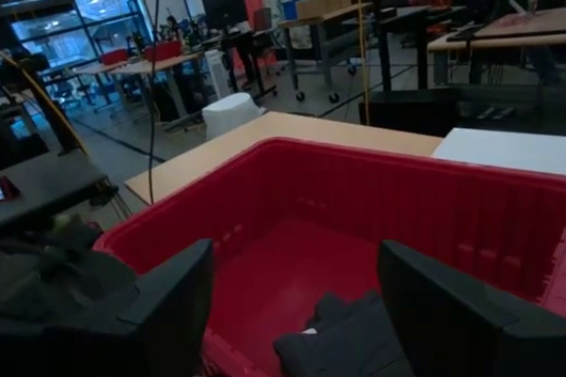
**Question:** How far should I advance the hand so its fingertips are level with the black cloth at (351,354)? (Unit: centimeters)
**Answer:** 26.4

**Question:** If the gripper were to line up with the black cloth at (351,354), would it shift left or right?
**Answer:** right

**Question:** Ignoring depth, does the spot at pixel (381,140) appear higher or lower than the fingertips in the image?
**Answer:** higher

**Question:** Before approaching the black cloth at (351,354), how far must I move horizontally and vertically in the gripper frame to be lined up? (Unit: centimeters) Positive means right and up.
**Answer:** (10.3, -30.4)

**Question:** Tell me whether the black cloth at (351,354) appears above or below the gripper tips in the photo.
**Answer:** below

